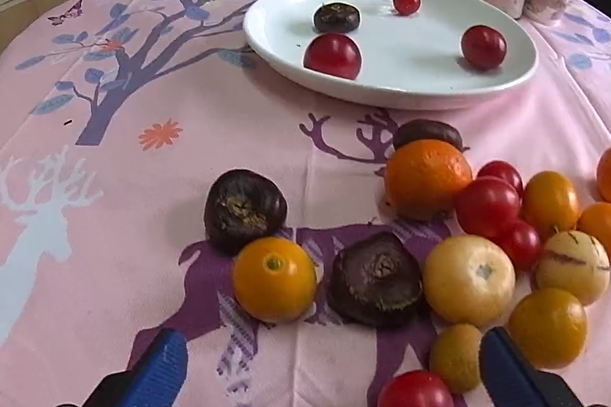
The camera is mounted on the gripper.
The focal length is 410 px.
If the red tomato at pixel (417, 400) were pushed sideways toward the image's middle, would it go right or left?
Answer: Left.
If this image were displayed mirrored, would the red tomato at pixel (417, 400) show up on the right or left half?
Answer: Left.
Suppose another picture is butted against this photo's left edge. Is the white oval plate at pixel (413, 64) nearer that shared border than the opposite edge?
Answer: No.
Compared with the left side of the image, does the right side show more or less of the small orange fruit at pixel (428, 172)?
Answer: More.
